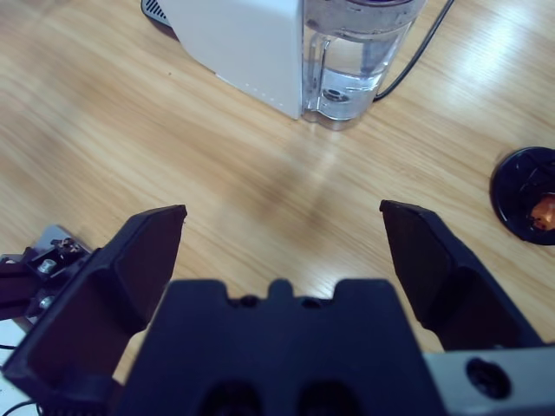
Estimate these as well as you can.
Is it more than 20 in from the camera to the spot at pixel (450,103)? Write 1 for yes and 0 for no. 0
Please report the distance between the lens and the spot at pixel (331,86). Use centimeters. 23.7 cm
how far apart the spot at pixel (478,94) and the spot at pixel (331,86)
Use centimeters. 20.1 cm
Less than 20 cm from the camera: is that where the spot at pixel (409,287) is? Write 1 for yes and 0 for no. 1
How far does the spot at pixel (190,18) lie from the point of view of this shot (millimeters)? 252 mm
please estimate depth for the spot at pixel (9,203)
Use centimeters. 33.2 cm
